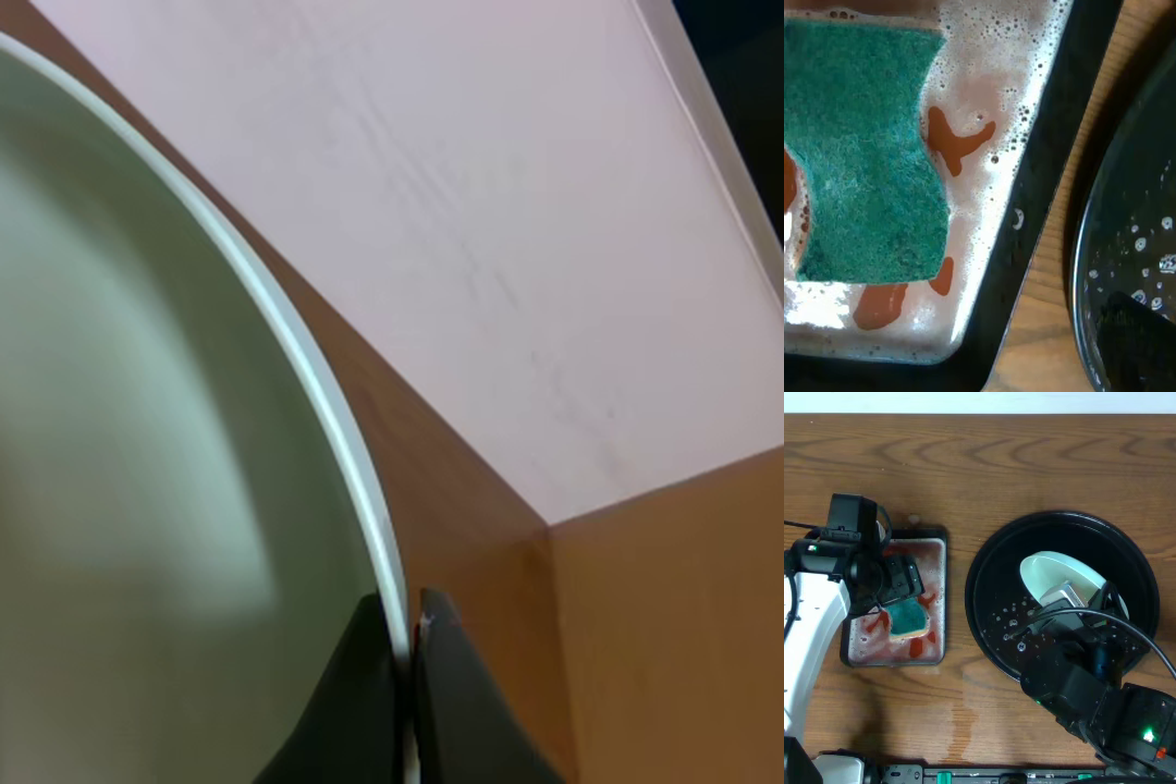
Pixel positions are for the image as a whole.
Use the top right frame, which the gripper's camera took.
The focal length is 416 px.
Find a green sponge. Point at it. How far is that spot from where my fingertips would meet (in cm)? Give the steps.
Where the fingertips would meet: at (929, 312), depth: about 9.5 cm
Green sponge: at (862, 159), depth: about 17.6 cm
Ahead = object depth - fingertip depth = 17.6 - 9.5 = 8.1 cm
Right of the fingertips: about -2.9 cm
Down from the fingertips: about -3.7 cm
Distance = sqrt(ahead^2 + right^2 + down^2) = sqrt(8.1^2 + (-2.9)^2 + (-3.7)^2) = 9.4 cm
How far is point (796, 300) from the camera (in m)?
0.208
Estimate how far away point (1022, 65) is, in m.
0.202
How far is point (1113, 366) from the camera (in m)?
0.088
